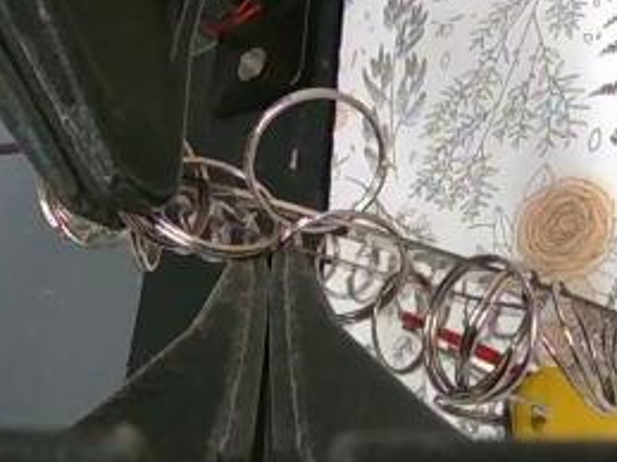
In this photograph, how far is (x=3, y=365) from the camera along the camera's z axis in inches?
22.42

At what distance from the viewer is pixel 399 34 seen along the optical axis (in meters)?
0.444

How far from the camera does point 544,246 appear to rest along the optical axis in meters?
0.351

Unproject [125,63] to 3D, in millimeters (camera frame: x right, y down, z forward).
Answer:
(-26, -24, 132)

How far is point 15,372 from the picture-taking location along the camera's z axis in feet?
1.830

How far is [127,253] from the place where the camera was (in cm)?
52.5

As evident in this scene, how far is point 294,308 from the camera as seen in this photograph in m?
0.115

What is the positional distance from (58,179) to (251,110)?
370 mm

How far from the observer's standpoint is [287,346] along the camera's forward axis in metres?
0.102

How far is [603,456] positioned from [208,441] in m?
0.046

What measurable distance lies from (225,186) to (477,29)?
0.299m

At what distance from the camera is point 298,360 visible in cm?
9.7

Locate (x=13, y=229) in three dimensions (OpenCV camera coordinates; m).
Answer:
(-0.198, -0.001, 0.624)

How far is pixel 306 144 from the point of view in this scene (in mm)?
463

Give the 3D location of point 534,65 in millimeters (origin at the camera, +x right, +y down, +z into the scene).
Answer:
(93, -68, 384)
